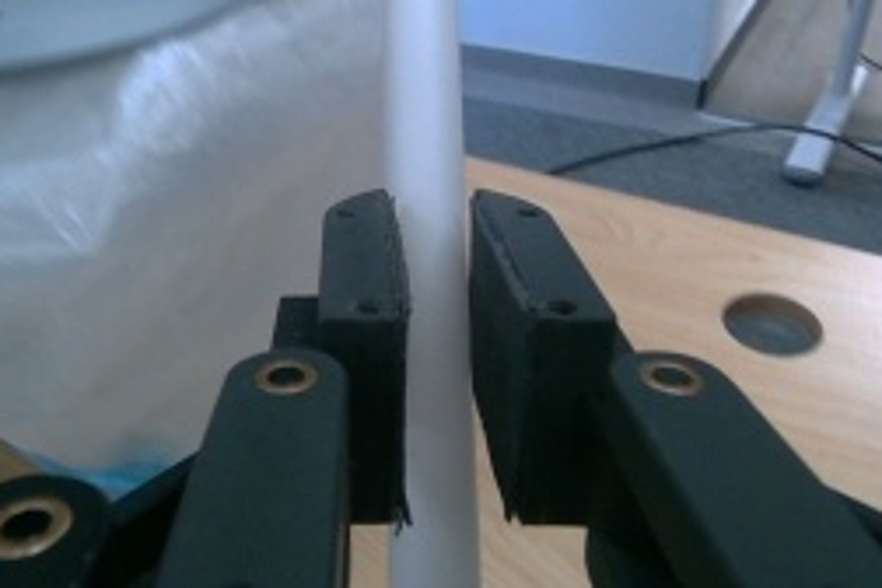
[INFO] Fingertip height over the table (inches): 9.5
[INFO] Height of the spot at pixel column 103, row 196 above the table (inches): 8.2
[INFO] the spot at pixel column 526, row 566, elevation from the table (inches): 0.0
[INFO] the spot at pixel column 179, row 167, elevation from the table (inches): 8.2
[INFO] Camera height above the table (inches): 12.3
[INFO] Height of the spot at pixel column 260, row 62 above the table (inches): 8.8
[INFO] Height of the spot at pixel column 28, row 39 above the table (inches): 9.6
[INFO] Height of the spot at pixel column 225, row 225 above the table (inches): 7.1
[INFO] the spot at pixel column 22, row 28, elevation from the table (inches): 9.7
